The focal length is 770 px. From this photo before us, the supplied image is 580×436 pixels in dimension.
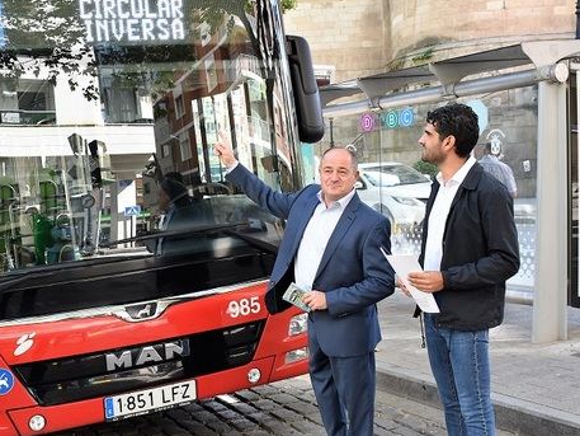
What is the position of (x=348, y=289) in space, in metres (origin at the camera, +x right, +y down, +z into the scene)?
(0.27, 0.33, 3.57)

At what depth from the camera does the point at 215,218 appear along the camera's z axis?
444 centimetres

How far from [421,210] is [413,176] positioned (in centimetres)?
43

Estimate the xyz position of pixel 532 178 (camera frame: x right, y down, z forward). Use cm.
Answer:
(214, -35, 693)

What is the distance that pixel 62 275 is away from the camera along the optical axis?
13.1 feet

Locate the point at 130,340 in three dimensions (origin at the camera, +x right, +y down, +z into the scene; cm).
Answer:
(-86, 66, 410)

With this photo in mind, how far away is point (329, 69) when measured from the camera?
32.2 ft

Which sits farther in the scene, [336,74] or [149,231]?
[336,74]

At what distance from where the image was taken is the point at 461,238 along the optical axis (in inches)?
129

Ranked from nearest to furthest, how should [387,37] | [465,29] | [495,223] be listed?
[495,223]
[465,29]
[387,37]

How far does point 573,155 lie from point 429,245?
11.9 feet

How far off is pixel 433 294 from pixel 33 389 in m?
2.11

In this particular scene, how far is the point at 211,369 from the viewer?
439 cm

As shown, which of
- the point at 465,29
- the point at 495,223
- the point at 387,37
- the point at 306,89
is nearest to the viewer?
the point at 495,223

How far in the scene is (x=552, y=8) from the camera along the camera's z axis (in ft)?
96.4

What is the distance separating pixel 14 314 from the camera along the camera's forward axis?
3865mm

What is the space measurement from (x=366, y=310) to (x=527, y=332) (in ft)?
12.7

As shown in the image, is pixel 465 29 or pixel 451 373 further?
pixel 465 29

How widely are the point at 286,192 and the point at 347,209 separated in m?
1.07

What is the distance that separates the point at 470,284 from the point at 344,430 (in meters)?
1.17

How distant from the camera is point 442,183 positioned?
11.2 feet

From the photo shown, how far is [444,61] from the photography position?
715cm

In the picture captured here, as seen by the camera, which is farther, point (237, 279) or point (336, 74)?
point (336, 74)
